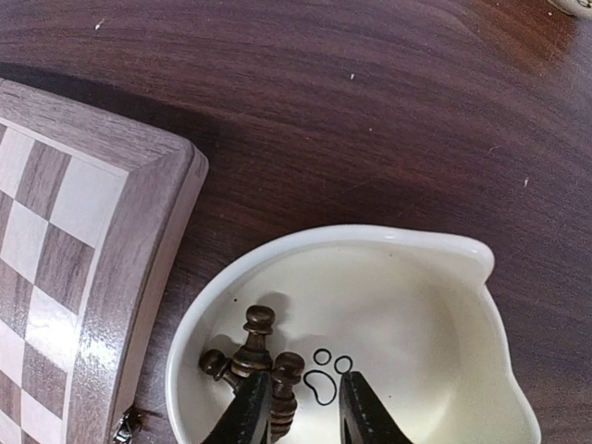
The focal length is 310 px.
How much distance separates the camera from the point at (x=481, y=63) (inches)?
5.6 inches
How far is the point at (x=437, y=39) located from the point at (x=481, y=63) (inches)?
1.2 inches
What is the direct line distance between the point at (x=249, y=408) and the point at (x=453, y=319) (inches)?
3.5 inches
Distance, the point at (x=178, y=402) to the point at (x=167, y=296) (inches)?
2.0 inches
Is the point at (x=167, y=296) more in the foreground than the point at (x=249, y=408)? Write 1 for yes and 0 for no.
0
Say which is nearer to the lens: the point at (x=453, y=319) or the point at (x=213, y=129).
the point at (x=453, y=319)
